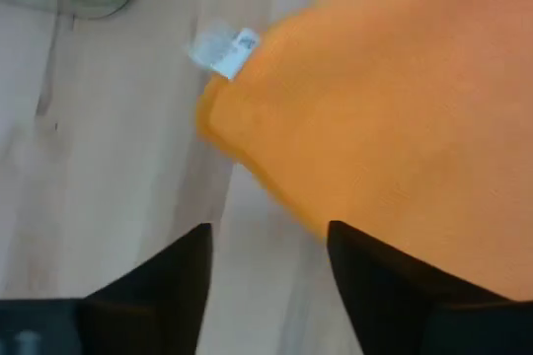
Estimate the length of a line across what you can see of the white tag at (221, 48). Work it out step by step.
Physical size ≈ 2.6 cm
Edges: (208, 69), (234, 30)
Apparent size = √((234 - 208)² + (69 - 30)²) = 47 px
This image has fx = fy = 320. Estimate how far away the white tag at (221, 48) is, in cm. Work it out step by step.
Depth = focal length · physical size / apparent size = 320 · 2.6 / 47 = 17.7 cm
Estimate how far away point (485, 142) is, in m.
0.133
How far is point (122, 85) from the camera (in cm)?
18.3
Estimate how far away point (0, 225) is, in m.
0.200
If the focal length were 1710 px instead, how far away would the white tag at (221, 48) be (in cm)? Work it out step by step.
Depth = focal length · physical size / apparent size = 1710 · 2.6 / 47 = 94.6 cm
